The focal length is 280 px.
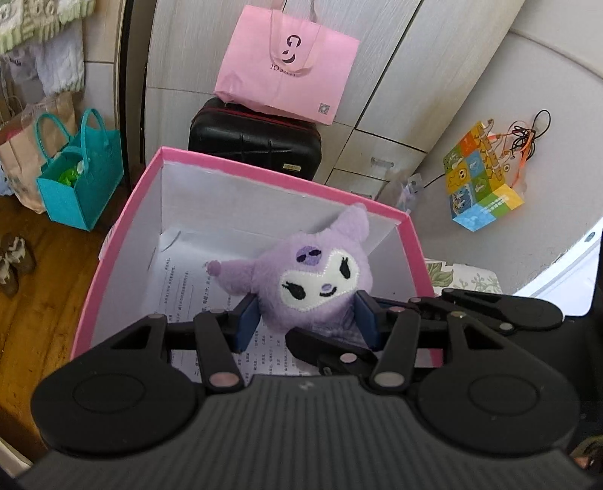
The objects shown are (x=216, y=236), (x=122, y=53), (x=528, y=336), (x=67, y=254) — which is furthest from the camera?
(x=67, y=254)

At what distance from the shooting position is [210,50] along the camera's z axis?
628mm

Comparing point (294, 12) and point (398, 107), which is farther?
point (398, 107)

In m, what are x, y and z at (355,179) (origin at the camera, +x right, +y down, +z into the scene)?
(0.202, -0.213, 1.099)

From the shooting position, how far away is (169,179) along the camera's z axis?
188 millimetres

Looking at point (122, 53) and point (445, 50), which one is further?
point (445, 50)

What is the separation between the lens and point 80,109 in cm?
73.4

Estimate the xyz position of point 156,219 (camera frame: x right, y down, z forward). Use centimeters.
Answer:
(-11.8, -1.1, 20.1)

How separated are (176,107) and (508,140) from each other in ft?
3.247

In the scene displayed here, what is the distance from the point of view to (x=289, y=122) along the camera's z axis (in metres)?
0.716

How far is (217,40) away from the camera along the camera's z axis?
0.607 meters

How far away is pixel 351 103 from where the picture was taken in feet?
2.709

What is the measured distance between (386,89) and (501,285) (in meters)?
0.682

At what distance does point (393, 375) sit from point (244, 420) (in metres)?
0.037

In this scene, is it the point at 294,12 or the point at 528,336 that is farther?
the point at 294,12

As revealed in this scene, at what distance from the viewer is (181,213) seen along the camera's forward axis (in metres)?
0.218

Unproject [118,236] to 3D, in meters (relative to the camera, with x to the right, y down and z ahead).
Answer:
(-0.098, 0.002, 0.124)

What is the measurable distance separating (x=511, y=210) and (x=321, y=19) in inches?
28.88

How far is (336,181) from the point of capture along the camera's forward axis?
1103 millimetres

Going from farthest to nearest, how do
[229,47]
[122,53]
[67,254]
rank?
1. [67,254]
2. [229,47]
3. [122,53]

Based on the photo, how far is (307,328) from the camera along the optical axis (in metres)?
0.143

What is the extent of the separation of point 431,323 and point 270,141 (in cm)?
64.5

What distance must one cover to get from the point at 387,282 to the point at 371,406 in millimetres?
189
